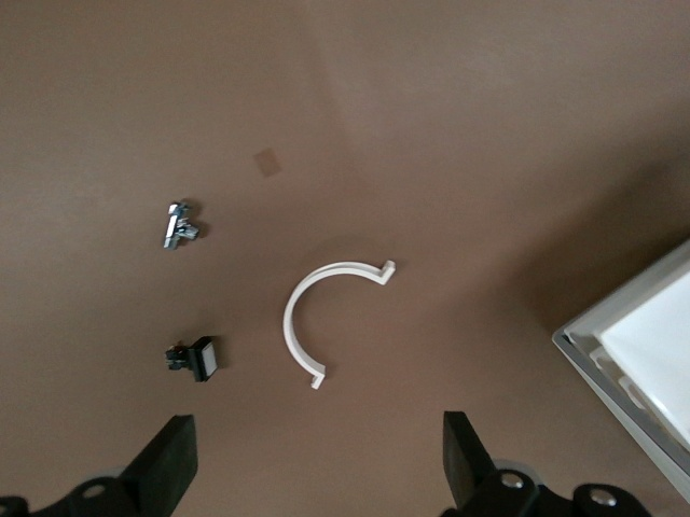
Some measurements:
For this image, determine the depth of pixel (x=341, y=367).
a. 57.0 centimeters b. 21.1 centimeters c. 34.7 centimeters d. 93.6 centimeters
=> a
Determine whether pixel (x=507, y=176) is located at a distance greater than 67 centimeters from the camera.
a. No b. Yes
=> a
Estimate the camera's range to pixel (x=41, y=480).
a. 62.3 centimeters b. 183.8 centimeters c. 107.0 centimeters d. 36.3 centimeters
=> a
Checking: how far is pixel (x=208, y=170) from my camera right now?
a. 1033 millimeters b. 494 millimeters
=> b
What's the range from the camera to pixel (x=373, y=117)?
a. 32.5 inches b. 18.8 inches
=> b
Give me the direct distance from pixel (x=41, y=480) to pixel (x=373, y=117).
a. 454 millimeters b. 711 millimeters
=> b
